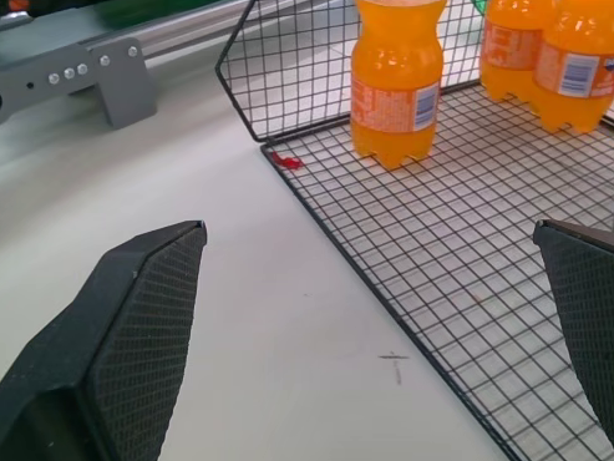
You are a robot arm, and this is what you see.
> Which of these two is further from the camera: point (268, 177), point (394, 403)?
point (268, 177)
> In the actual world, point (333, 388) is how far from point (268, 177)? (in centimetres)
17.5
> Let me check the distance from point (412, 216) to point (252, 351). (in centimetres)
13.8
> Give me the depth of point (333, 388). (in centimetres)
23.3
